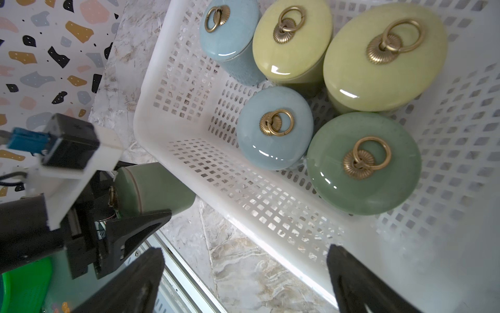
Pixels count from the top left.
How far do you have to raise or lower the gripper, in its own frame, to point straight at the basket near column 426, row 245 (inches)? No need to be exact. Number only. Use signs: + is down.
1
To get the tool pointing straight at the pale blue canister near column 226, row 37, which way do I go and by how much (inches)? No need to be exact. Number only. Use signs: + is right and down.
(-1, -4)
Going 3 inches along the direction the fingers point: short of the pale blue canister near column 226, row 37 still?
yes
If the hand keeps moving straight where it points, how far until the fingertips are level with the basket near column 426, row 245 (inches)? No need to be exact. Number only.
1
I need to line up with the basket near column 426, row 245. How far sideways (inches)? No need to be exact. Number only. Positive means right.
5
